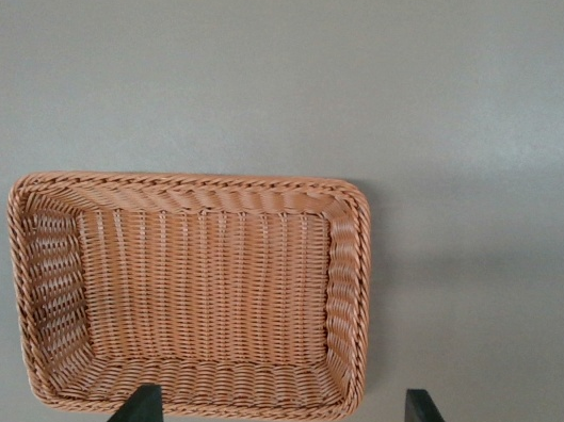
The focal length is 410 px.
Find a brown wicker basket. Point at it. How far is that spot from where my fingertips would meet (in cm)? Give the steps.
Where the fingertips would meet: pixel (284, 411), depth ≈ 16.4 cm
Brown wicker basket: pixel (215, 288), depth ≈ 45.8 cm
Ahead = object depth - fingertip depth = 45.8 - 16.4 = 29.4 cm
Right of the fingertips ≈ -9.4 cm
Down from the fingertips ≈ -2.5 cm
Total distance = √(ahead² + right² + down²) = √(29.4² + (-9.4)² + (-2.5)²) = 31.0 cm
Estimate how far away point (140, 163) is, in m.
0.440
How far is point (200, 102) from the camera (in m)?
0.428
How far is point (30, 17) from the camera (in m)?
0.416
